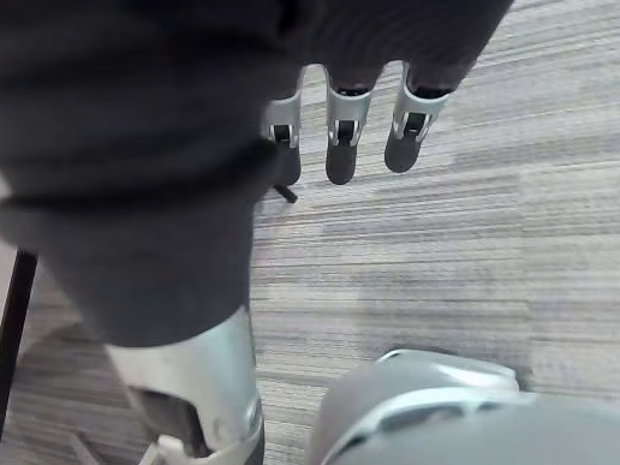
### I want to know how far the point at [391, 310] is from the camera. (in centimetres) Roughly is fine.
About 61 cm

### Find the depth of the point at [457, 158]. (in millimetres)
About 661 mm

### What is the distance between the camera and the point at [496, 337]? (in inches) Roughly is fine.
About 21 in

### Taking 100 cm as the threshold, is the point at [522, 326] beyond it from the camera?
No

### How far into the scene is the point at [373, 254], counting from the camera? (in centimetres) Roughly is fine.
About 66 cm

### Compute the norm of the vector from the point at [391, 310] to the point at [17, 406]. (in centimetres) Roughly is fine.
About 98 cm

